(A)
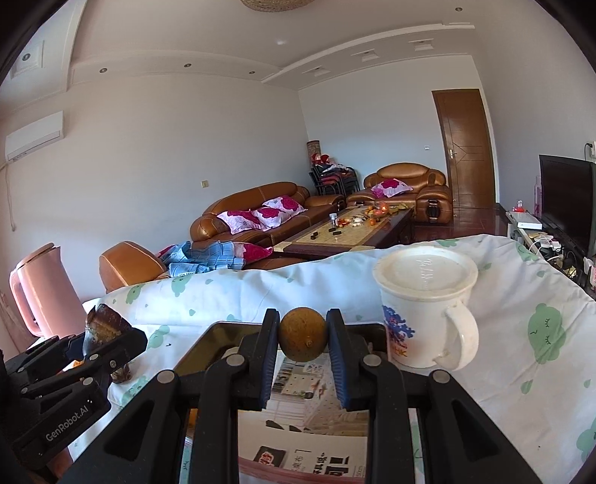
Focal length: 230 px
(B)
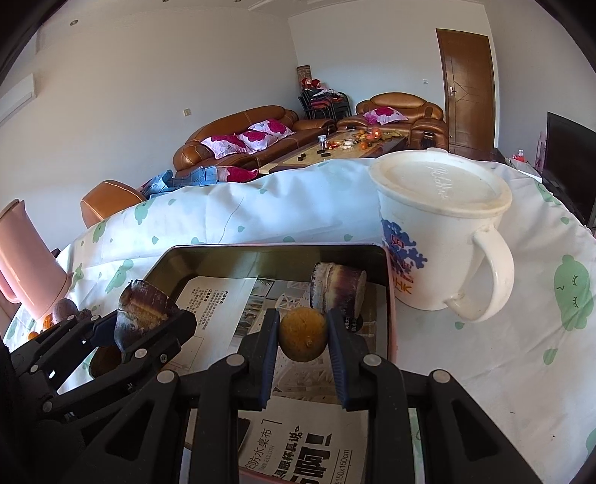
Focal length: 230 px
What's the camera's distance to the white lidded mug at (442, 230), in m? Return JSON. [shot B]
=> {"result_m": 0.10}
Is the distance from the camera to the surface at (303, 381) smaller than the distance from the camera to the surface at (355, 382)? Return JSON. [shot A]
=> {"result": false}
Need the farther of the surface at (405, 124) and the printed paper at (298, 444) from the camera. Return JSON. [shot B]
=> {"result": "surface at (405, 124)"}
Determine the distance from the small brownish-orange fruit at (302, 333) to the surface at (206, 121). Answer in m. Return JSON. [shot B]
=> {"result_m": 3.15}
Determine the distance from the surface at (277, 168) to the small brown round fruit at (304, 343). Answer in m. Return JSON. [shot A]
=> {"result_m": 3.94}
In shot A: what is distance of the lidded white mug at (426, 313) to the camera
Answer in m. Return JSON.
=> {"result_m": 0.15}
